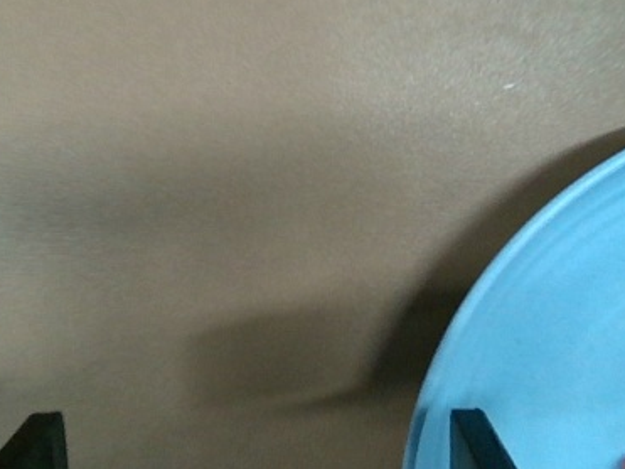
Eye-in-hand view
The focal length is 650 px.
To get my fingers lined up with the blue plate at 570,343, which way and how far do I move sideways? 0.080 m to the right
